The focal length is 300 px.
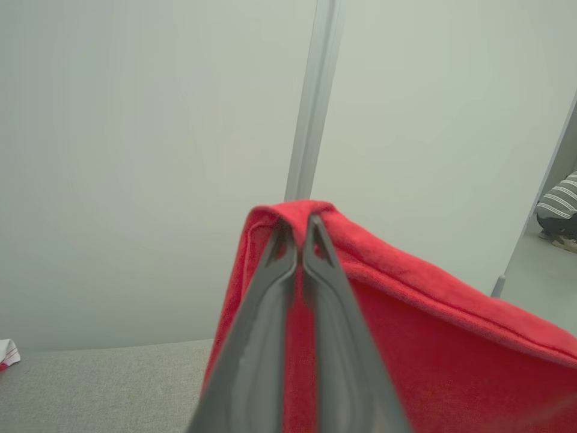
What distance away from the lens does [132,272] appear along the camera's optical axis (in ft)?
1.96

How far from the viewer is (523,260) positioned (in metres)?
2.08

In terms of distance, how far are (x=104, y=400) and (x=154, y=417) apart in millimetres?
61

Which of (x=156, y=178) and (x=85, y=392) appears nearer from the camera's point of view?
(x=85, y=392)

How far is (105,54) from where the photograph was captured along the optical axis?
1.447ft

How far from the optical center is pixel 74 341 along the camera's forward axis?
23.82 inches

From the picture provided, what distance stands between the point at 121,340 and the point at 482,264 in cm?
113.9

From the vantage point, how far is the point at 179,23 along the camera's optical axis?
462 millimetres

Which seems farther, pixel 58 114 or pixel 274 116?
pixel 274 116

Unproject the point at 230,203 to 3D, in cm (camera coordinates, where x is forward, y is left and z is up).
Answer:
(61.9, 12.2, 2.8)

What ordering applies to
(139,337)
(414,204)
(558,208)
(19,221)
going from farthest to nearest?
1. (558,208)
2. (414,204)
3. (139,337)
4. (19,221)

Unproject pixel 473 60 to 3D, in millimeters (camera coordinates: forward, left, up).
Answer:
(697, -461, 388)

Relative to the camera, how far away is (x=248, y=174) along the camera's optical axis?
609mm

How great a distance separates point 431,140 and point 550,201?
2274 millimetres

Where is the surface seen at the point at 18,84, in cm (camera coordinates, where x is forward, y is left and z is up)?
(41.4, 40.6, 19.8)

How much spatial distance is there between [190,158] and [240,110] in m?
0.13

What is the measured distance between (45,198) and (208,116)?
315mm

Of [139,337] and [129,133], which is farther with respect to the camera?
[139,337]

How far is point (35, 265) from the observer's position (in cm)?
52.5

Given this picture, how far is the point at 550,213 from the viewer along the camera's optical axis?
223.6 centimetres

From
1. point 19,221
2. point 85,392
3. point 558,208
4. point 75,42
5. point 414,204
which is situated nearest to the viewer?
point 85,392

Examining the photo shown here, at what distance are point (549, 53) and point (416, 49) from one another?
0.49 meters

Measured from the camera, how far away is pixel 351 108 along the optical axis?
2.087 feet
